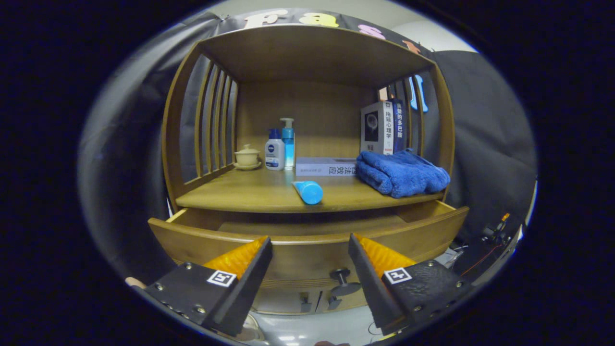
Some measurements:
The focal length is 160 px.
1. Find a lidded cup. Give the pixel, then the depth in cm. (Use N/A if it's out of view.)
(247, 156), 43.4 cm
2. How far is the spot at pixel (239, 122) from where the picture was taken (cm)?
About 49.0 cm.
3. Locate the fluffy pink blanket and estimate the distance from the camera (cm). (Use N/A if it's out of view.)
N/A
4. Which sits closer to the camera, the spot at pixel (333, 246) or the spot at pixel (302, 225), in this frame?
The spot at pixel (333, 246).
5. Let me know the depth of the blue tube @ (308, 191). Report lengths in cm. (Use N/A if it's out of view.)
About 21.0 cm.
